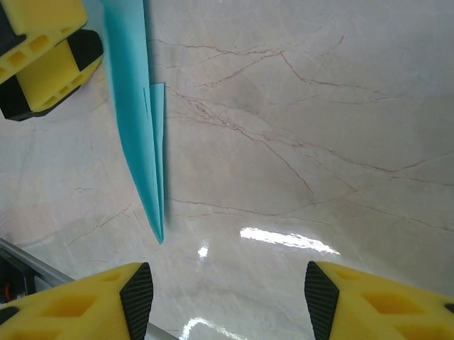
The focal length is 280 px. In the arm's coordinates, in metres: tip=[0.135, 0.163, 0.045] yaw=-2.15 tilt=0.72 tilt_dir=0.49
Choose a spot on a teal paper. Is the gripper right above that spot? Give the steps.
Teal paper: at (139, 106)
Spot straight below the gripper: (282, 239)
Offset right in the image ≈ -0.095 m
Offset up in the image ≈ 0.065 m
Image right, in the arm's axes = (cos(yaw), sin(yaw)) = (cos(-2.15), sin(-2.15)) = (-0.547, -0.837)
Image up, in the arm's axes = (-sin(yaw), cos(yaw)) = (0.837, -0.547)
Move = offset right * image right + offset up * image up = -0.095 * (-0.547, -0.837) + 0.065 * (0.837, -0.547) = (0.106, 0.044) m
Target = tip + move = (0.135, 0.163) + (0.106, 0.044) = (0.241, 0.207) m
Length of the move = sqrt(0.106^2 + 0.044^2) = 0.115 m
Lined up (within 0.02 m)? 0.115 >= 0.02, so no
